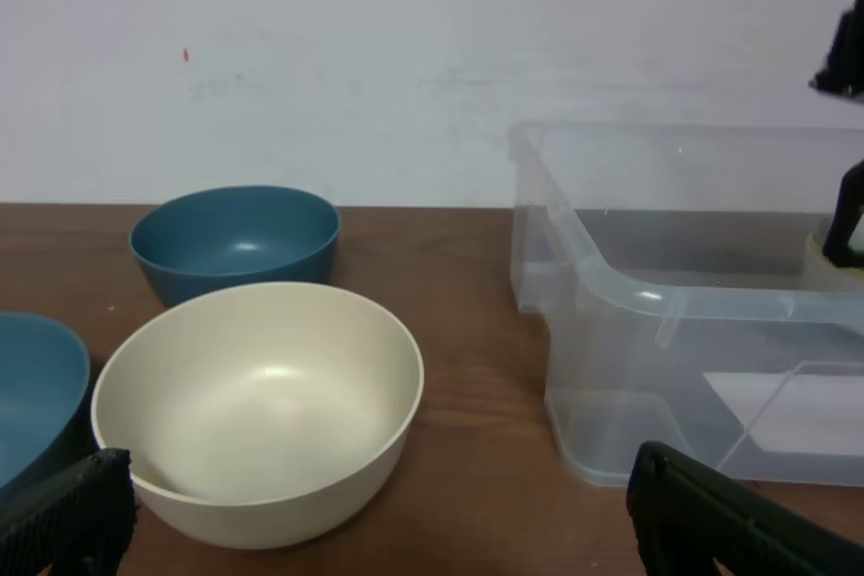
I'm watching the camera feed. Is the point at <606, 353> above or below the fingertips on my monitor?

Above.

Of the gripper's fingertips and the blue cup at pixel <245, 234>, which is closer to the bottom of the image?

The gripper's fingertips.

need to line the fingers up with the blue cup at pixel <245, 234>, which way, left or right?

Left.

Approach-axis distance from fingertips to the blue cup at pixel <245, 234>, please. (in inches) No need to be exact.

About 15 inches.

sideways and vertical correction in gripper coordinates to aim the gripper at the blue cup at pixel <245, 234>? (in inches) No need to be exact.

Left 5 inches / down 4 inches.

